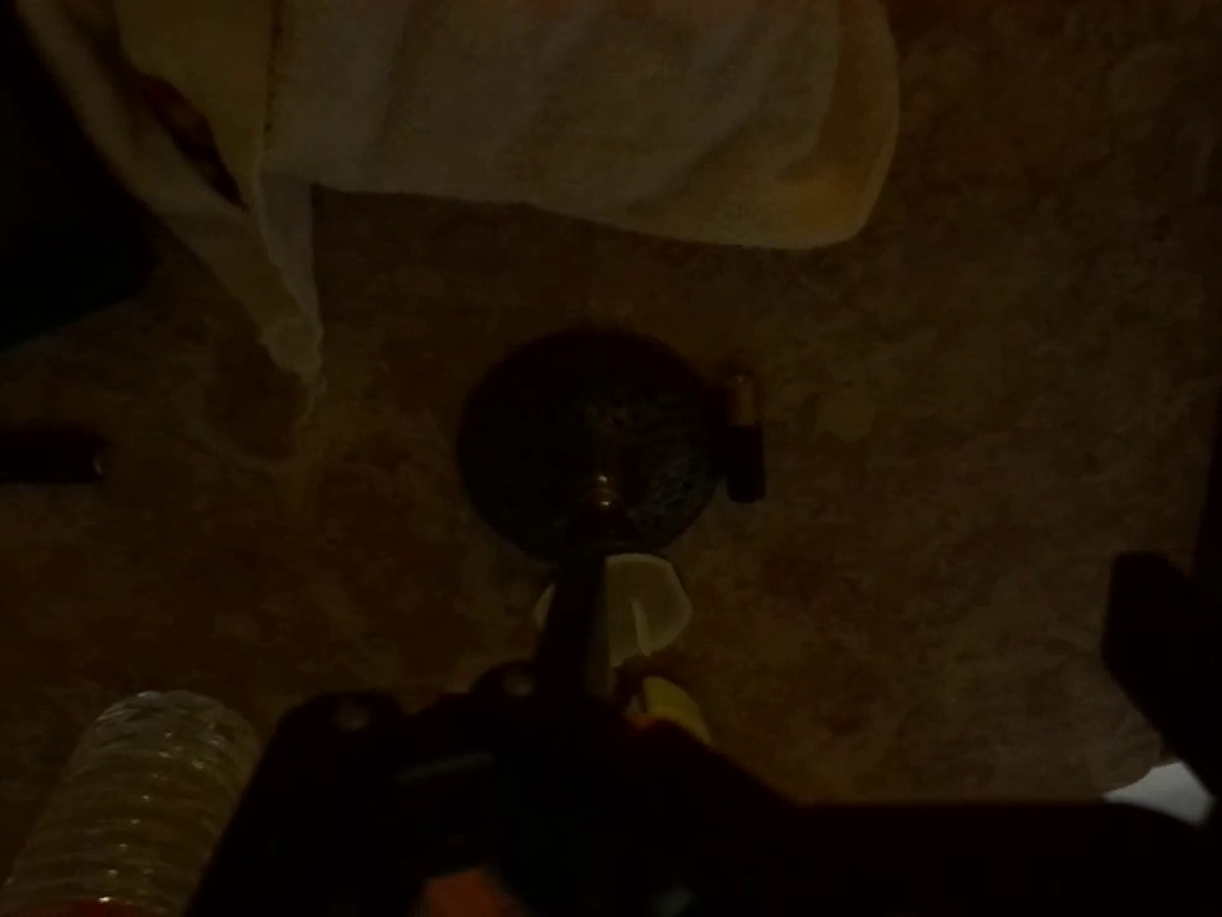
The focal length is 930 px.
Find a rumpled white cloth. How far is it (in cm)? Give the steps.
Pixel: (582, 127)
Edges: (129, 190), (878, 190)
Span in the image = 878 - 129 = 749 px
Real span ≈ 20.9 cm
Distance from the camera = focal length * real span / span in the image = 930 * 20.9 / 749 = 26.0 cm
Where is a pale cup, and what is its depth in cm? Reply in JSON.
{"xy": [652, 606], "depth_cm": 25.6}
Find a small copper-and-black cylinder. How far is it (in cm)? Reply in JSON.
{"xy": [742, 440], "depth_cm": 32.9}
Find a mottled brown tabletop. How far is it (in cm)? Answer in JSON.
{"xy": [951, 382], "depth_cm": 34.5}
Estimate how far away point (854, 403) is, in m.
0.342
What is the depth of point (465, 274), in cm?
29.6
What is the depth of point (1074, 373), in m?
0.351
